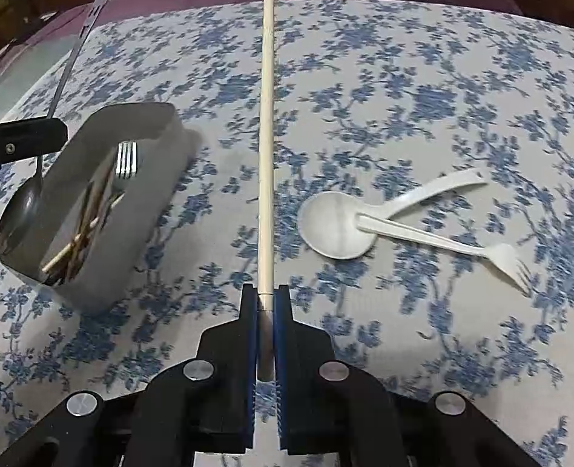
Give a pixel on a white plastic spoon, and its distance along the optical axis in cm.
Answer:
(337,224), 28.2 cm

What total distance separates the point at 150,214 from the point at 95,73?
405mm

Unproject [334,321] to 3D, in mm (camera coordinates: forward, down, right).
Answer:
(251, 60, 33)

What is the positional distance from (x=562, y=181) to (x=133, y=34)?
0.730m

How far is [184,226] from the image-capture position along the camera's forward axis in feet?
1.044

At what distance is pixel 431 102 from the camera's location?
14.12 inches

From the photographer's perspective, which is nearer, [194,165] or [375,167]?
[375,167]

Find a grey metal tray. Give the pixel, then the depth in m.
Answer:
(146, 197), 0.305 m

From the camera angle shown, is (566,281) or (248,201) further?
(248,201)

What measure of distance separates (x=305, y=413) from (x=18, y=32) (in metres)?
2.046

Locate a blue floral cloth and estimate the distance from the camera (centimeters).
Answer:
[510,342], 21.7 centimeters

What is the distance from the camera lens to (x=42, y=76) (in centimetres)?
60.2

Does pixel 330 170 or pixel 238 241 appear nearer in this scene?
pixel 238 241

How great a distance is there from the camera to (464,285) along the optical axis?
0.813 ft

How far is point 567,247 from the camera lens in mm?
243

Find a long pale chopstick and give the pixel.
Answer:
[266, 136]

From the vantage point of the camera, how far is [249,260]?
28.9cm

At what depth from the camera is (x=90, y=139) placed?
0.363 metres

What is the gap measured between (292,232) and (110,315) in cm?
16.5

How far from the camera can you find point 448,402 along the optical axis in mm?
70

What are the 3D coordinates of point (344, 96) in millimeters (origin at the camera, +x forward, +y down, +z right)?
(383, -148, 64)
